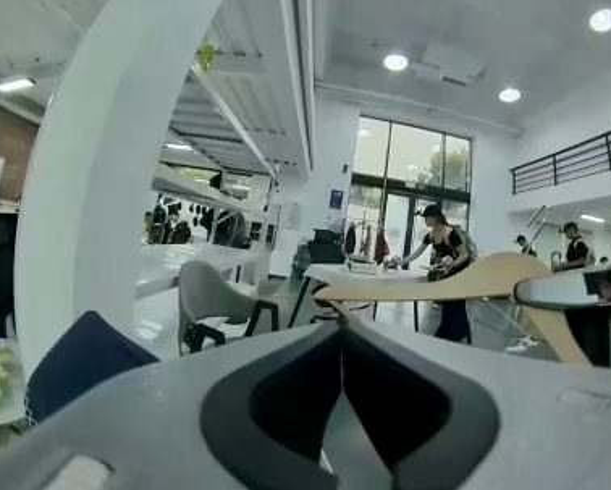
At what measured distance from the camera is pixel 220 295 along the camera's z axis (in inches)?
47.15

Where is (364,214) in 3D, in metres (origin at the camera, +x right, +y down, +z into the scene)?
(1.375, -0.706, 5.568)

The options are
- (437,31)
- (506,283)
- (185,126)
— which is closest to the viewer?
(506,283)

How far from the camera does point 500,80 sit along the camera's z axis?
148.91 inches

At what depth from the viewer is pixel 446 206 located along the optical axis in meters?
5.546

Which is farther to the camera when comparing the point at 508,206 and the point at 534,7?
the point at 508,206

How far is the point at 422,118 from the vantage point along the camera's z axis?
535.4 centimetres

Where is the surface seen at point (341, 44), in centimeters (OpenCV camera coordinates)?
(67.4, -442.8, 426.8)

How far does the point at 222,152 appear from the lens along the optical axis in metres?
1.944

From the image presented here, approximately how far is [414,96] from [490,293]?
6895 mm

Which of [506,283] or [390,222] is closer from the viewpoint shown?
[506,283]

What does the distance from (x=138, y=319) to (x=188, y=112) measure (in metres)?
1.235

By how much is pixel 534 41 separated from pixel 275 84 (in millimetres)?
5304

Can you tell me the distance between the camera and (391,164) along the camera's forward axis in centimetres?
553.8

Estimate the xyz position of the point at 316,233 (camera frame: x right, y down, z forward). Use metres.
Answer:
(0.113, -0.122, 2.709)

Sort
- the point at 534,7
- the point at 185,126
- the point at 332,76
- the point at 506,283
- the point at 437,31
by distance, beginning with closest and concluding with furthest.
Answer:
the point at 506,283
the point at 185,126
the point at 534,7
the point at 437,31
the point at 332,76

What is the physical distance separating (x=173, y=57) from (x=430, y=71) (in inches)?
227.73

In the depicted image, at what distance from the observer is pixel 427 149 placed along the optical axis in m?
5.518

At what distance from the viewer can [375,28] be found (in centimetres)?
359.9

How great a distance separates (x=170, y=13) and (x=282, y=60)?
1.535 meters

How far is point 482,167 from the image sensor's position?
5274 mm

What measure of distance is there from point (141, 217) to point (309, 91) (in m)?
2.573

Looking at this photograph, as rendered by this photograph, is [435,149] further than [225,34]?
Yes
